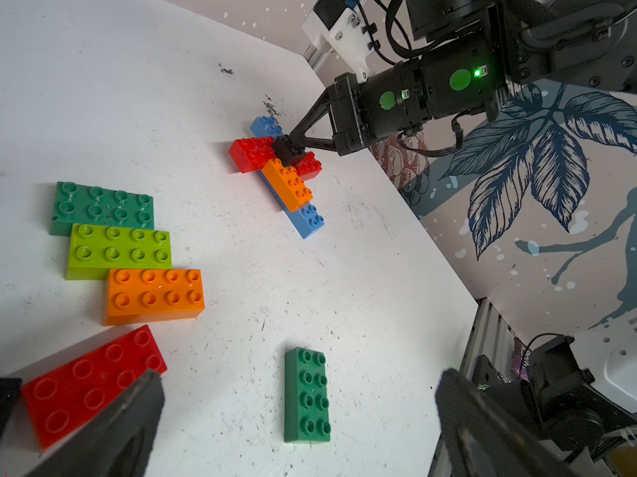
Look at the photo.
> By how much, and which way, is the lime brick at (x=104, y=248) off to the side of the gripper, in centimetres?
left: 13.6 centimetres
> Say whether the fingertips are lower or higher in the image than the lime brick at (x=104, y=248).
lower
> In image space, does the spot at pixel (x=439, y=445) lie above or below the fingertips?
below
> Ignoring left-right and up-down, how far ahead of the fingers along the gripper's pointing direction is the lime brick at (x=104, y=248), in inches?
approx. 4.3 inches
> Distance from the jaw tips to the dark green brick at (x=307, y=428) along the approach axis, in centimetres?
approx. 6.9 centimetres
